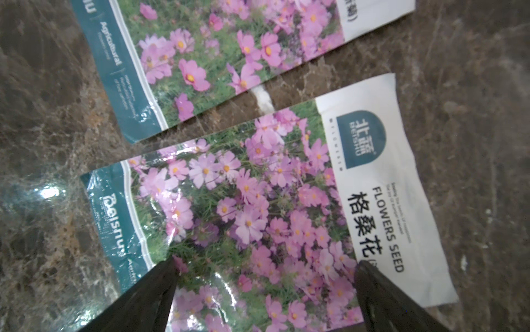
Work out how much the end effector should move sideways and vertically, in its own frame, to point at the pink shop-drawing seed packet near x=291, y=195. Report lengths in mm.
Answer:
15 millimetres to the right, then 31 millimetres up
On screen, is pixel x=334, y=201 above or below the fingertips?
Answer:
above
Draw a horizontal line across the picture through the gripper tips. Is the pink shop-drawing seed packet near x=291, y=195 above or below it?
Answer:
above
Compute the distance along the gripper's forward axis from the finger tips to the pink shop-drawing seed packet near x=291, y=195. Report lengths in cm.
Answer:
1.8 centimetres
